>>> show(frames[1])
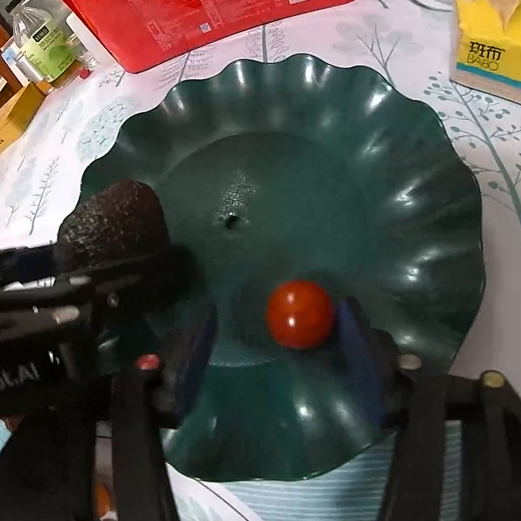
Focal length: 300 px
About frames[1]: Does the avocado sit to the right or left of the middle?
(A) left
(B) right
A

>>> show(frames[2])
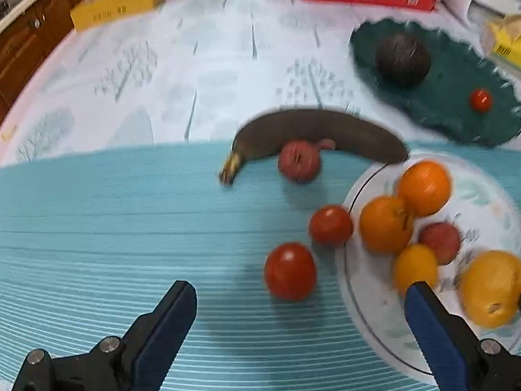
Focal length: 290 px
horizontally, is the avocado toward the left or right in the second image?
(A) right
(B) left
A

